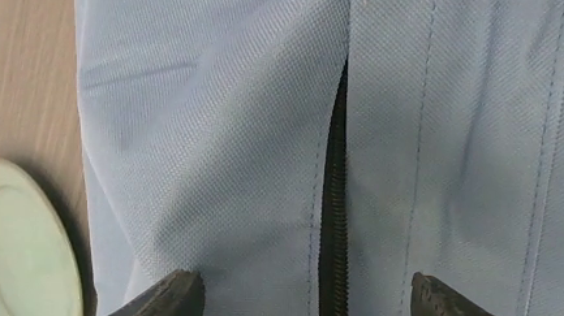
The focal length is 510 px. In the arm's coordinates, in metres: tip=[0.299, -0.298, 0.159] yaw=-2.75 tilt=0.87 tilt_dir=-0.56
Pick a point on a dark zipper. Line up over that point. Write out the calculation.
Dark zipper: at (335, 219)
Going straight down, the gripper lands at: (331, 269)
Offset right in the image ≈ -0.005 m
Offset up in the image ≈ 0.014 m
Image right, in the arm's axes = (cos(yaw), sin(yaw)) = (cos(-2.75), sin(-2.75)) = (-0.924, -0.382)
Image up, in the arm's axes = (-sin(yaw), cos(yaw)) = (0.382, -0.924)
Move = offset right × image right + offset up × image up = -0.005 × (-0.924, -0.382) + 0.014 × (0.382, -0.924) = (0.010, -0.011) m
Target = tip + move = (0.299, -0.298) + (0.010, -0.011) = (0.309, -0.309) m
Length of the move = √(0.010² + (-0.011)²) = 0.015 m
Lined up to begin with (within 0.02 m)? 0.015 < 0.02, so yes
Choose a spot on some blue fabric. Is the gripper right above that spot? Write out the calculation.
Blue fabric: at (538, 50)
Going straight down, the gripper lands at: (331, 269)
Offset right in the image ≈ 0.050 m
Offset up in the image ≈ 0.066 m
Image right, in the arm's axes = (cos(yaw), sin(yaw)) = (cos(-2.75), sin(-2.75)) = (-0.924, -0.382)
Image up, in the arm's axes = (-sin(yaw), cos(yaw)) = (0.382, -0.924)
Move = offset right × image right + offset up × image up = 0.050 × (-0.924, -0.382) + 0.066 × (0.382, -0.924) = (-0.021, -0.080) m
Target = tip + move = (0.299, -0.298) + (-0.021, -0.080) = (0.278, -0.378) m
Length of the move = √((-0.021)² + (-0.080)²) = 0.083 m
Lined up (within 0.02 m)? 0.083 ≥ 0.02, so no
